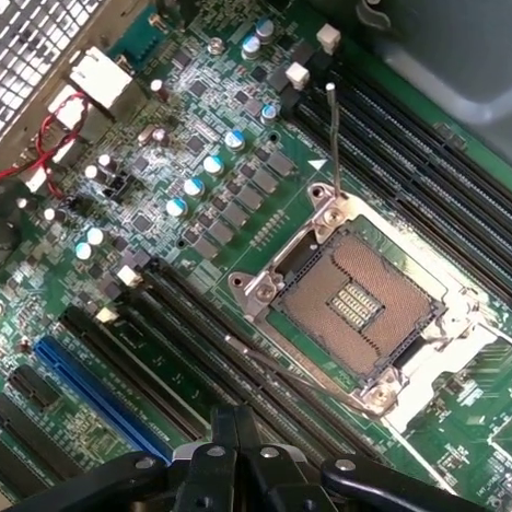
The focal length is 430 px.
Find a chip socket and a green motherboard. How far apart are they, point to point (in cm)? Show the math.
Chip socket: pixel (349, 299), depth: about 20.0 cm
Green motherboard: pixel (476, 441), depth: about 19.3 cm
Difference in the image plane: about 8.5 cm
Depth difference = 20.0 - 19.3 = 0.7 cm
Distance = sqrt(difference in the image plane^2 + depth difference^2) = sqrt(8.5^2 + 0.7^2) = 8.5 cm
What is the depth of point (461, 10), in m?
0.14
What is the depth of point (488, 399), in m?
0.19
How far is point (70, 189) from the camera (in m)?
0.22
